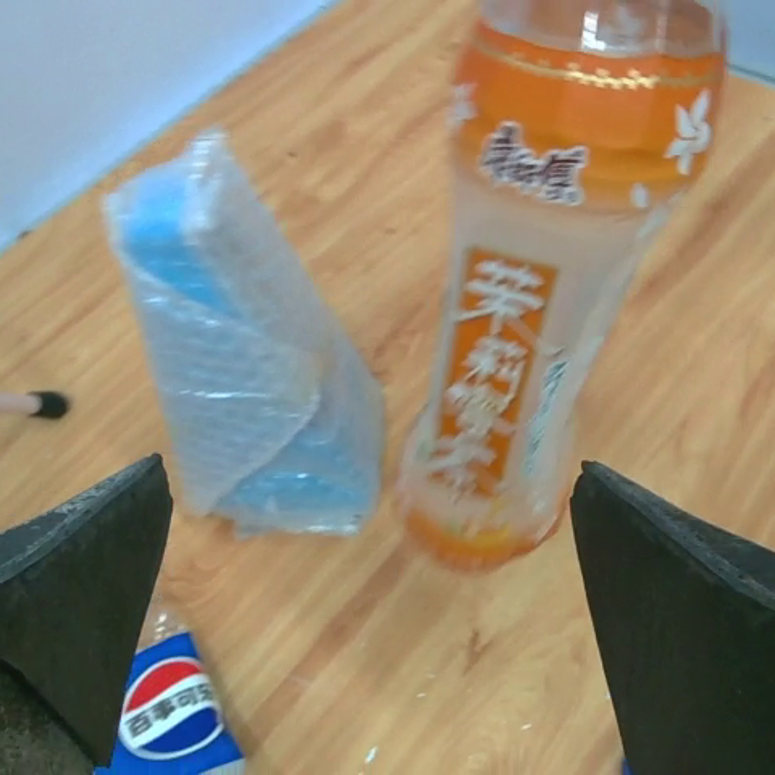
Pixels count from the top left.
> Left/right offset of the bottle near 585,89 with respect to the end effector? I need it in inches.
Right: 1.6 inches.
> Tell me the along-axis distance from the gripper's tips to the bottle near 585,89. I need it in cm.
4.6 centimeters.
